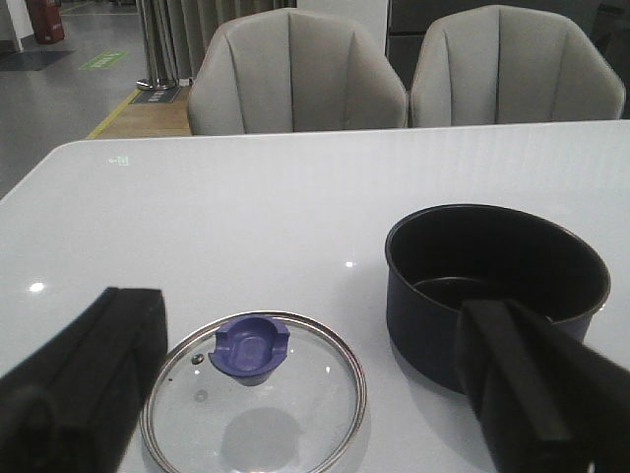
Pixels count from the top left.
[request] depth from camera for point (x=260, y=69)
Options: 1.122 m | 0.793 m
[reply] 1.122 m
[request] What is the distance between point (x=527, y=106) and point (x=464, y=96), measured point to point?
Options: 0.077 m | 0.329 m | 0.682 m | 0.159 m
[reply] 0.159 m
[request] For this image, is point (x=274, y=248) less than 0.4 m away from the camera?
Options: No | Yes
[reply] No
[request] How far are point (x=101, y=312) and point (x=260, y=69) from each other?
Options: 0.724 m | 1.094 m | 1.653 m | 0.479 m
[reply] 1.094 m
